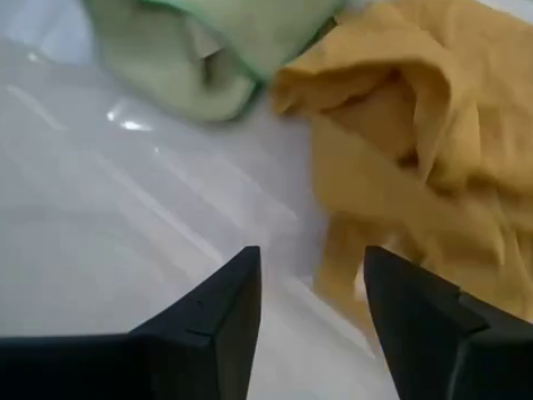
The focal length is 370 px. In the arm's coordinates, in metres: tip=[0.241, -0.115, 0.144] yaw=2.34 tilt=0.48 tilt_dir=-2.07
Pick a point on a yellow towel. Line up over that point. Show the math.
Yellow towel: at (468, 113)
Where the gripper would land: (331, 247)
Gap right in the image ≈ 0.064 m
Gap up in the image ≈ 0.063 m
Image right, in the arm's axes = (cos(yaw), sin(yaw)) = (cos(2.34), sin(2.34)) = (-0.696, 0.718)
Image up, in the arm's axes = (-sin(yaw), cos(yaw)) = (-0.718, -0.696)
Move = gap right · image right + gap up · image up = 0.064 · (-0.696, 0.718) + 0.063 · (-0.718, -0.696) = (-0.090, 0.002) m
Target = tip + move = (0.241, -0.115) + (-0.090, 0.002) = (0.151, -0.113) m
Length of the move = √((-0.090)² + 0.002²) = 0.090 m
Already lined up (within 0.02 m)? 0.090 ≥ 0.02, so no
